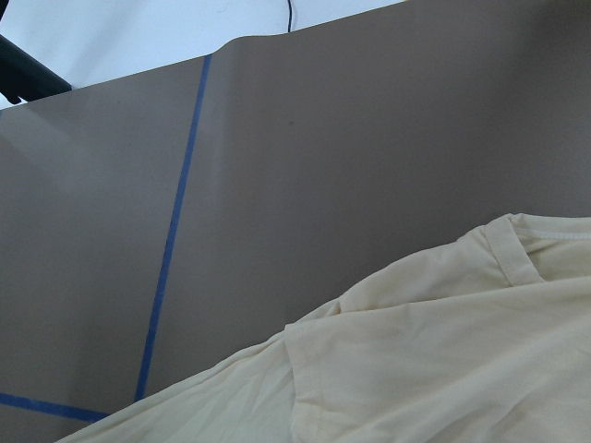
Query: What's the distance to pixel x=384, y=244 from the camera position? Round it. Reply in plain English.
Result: Looks like 34 cm.
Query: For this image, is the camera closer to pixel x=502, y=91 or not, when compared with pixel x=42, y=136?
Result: Yes
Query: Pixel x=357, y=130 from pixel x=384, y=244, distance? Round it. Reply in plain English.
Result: The distance is about 11 cm.
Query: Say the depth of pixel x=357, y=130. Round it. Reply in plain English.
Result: Around 38 cm.
